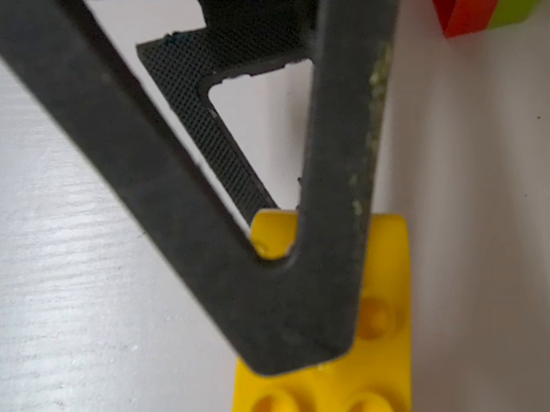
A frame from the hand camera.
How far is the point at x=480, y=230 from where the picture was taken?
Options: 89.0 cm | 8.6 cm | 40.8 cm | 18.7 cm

18.7 cm

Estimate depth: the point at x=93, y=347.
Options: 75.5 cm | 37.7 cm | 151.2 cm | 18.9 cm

18.9 cm

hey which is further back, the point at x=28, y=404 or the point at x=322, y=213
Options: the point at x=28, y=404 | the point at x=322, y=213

the point at x=28, y=404

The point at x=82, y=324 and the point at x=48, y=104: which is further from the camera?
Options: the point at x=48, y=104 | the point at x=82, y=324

the point at x=82, y=324

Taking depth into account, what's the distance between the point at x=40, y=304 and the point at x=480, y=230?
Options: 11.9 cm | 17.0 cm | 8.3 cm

17.0 cm

